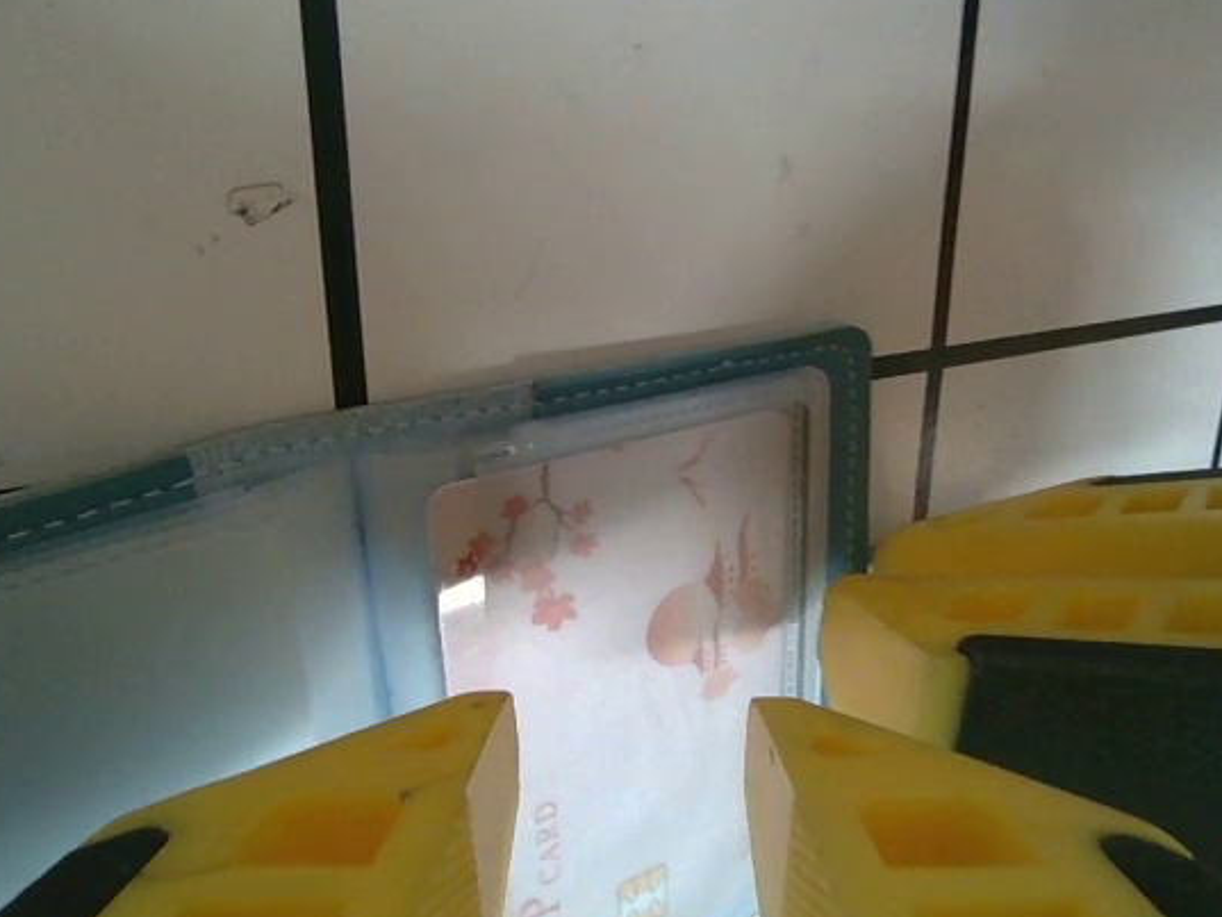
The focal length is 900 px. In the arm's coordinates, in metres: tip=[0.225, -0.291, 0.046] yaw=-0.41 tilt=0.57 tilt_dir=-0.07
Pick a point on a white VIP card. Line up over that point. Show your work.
White VIP card: pixel (620, 581)
Going straight down, the gripper lands at: (510, 614)
Error right in the image ≈ 0.017 m
Error up in the image ≈ 0.000 m
Image right, in the arm's axes = (cos(yaw), sin(yaw)) = (cos(-0.41), sin(-0.41)) = (0.917, -0.399)
Image up, in the arm's axes = (-sin(yaw), cos(yaw)) = (0.399, 0.917)
Move = error right * image right + error up * image up = 0.017 * (0.917, -0.399) + 0.000 * (0.399, 0.917) = (0.016, -0.007) m
Goal = tip + move = (0.225, -0.291) + (0.016, -0.007) = (0.241, -0.298) m
Length of the move = sqrt(0.016^2 + (-0.007)^2) = 0.017 m
Already lined up (within 0.02 m)? 0.017 < 0.02, so yes
